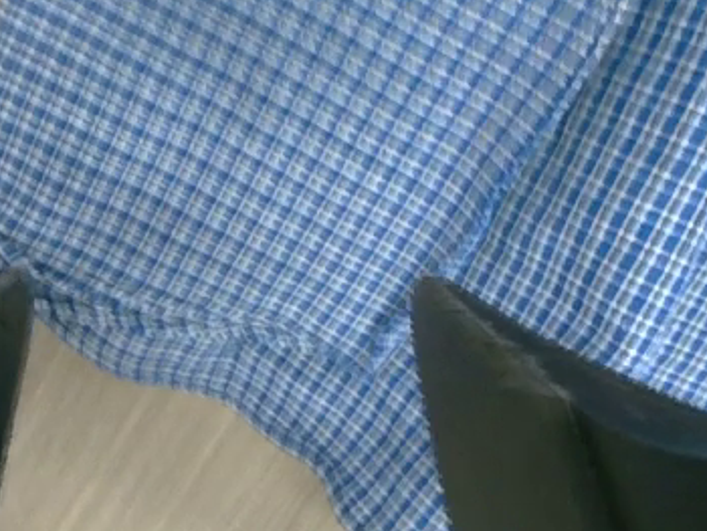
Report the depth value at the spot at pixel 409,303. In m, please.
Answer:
0.255
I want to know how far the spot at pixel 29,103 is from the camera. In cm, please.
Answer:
22.7
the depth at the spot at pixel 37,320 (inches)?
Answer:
11.0
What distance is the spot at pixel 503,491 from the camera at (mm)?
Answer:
108
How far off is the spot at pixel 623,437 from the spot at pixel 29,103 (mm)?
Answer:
203
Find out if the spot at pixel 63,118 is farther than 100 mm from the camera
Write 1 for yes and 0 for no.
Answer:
1
